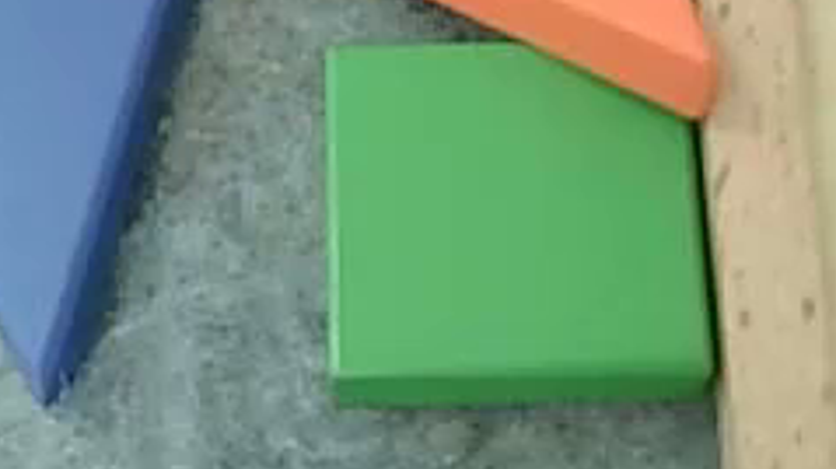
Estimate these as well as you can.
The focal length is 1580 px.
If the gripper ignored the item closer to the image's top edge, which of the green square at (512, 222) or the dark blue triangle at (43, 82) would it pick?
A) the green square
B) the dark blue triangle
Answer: A
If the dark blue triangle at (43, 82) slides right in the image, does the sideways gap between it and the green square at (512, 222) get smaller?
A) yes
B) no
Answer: A
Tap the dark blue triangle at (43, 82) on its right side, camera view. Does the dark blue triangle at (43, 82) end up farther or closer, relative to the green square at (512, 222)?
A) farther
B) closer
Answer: A
